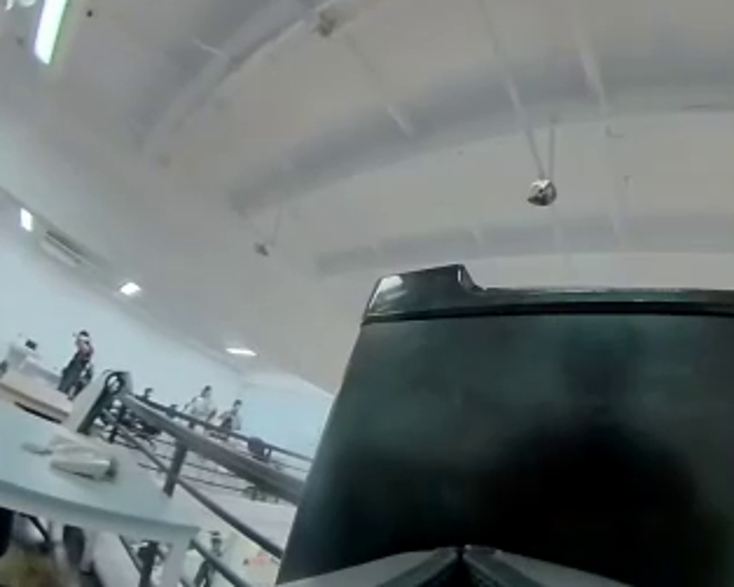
[request] Compute the depth of the fridge door at x=697, y=468 in camera coordinates. (Unit: metres) Round it.
[reply] 0.06 m from the camera.
[request] I need to know which of the surface at x=330, y=122 and the surface at x=466, y=300 is farther from the camera.
[reply] Looks like the surface at x=330, y=122.
[request] Check whether the distance from the camera to the surface at x=721, y=485 is below 0.028 m. (yes/no)
[reply] no
[request] Determine whether the surface at x=241, y=221 is positioned at a distance of less than 2 m from the camera. (yes/no)
[reply] no
